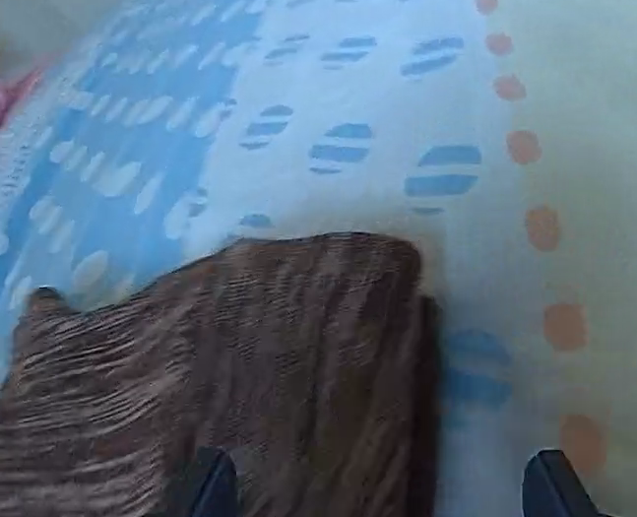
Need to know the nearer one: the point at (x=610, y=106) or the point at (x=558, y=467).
The point at (x=558, y=467)
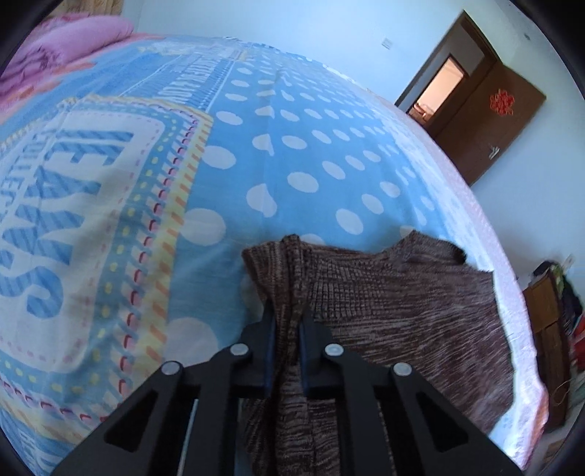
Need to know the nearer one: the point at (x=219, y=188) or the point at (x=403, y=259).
The point at (x=219, y=188)
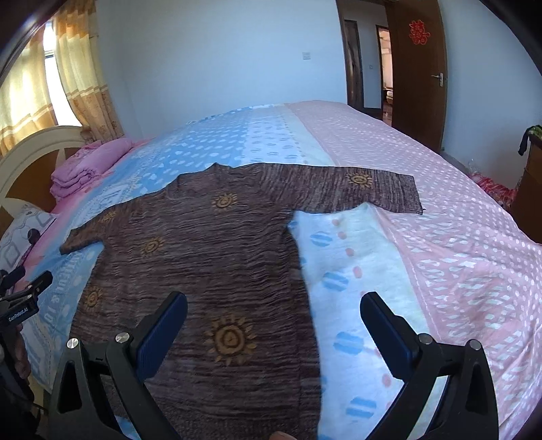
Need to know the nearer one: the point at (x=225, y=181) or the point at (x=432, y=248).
The point at (x=432, y=248)
